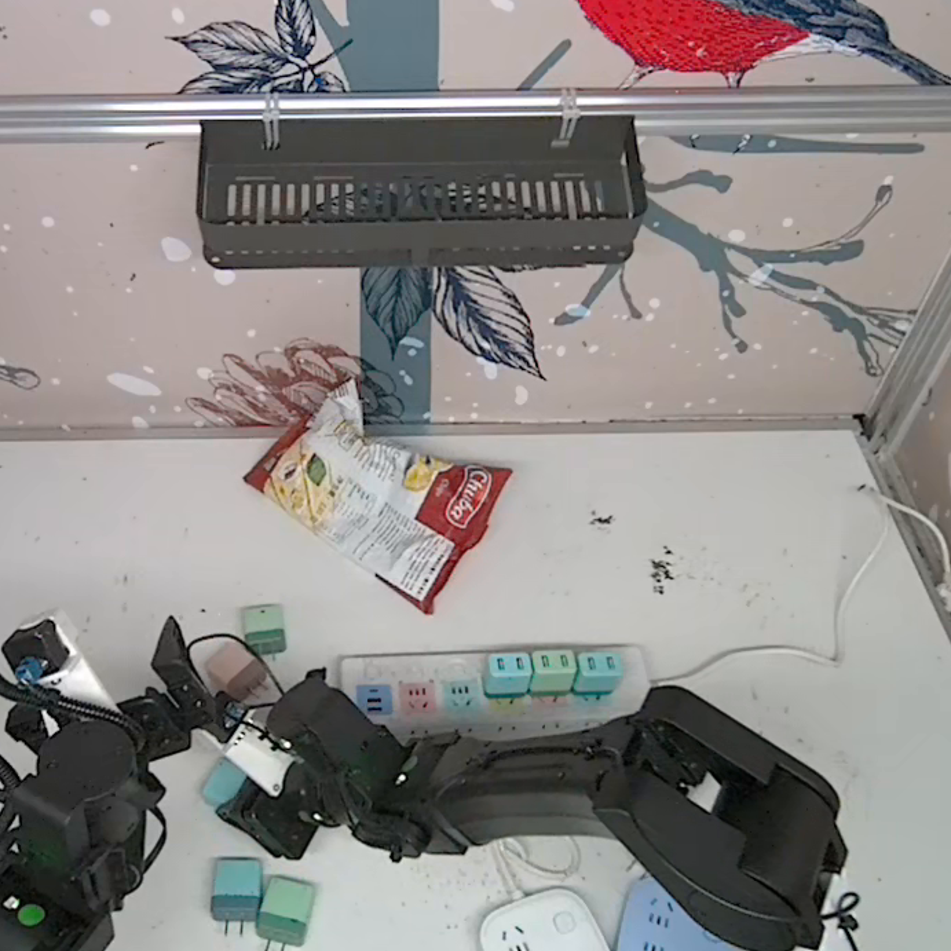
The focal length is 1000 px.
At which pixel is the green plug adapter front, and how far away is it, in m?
(286, 906), 0.849 m
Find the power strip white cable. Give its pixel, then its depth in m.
(948, 593), 1.113 m
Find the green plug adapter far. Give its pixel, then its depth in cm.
(264, 625), 103.7 cm
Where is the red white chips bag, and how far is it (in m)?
(414, 520), 1.086 m
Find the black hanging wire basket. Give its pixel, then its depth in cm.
(549, 187), 95.4 cm
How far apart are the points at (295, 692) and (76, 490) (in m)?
0.515
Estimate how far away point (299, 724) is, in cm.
74.3
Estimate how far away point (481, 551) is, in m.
1.094
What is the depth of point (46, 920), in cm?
59.5
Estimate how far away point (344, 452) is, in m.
1.107
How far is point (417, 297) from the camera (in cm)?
114.3
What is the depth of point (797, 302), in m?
1.141
